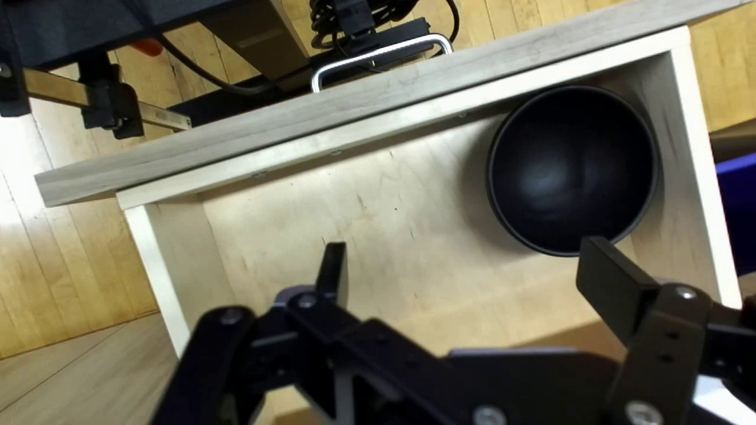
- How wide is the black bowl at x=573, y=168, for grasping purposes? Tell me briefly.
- About 4.7 inches across.
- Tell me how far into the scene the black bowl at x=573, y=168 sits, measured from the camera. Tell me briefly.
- The black bowl at x=573, y=168 sits about 13.6 inches away.
